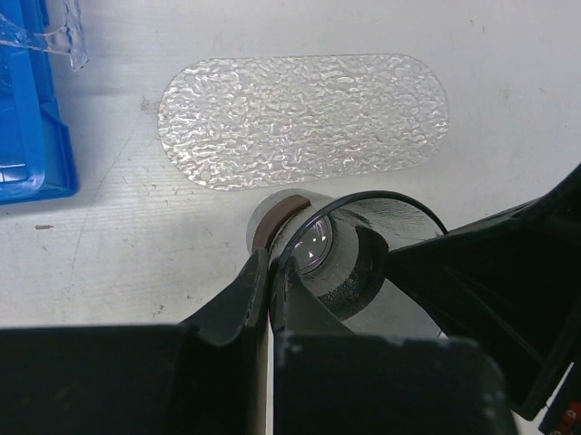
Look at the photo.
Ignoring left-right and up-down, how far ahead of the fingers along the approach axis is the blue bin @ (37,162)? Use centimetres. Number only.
7.4
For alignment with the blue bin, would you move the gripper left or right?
left
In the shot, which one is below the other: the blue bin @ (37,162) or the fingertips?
the fingertips
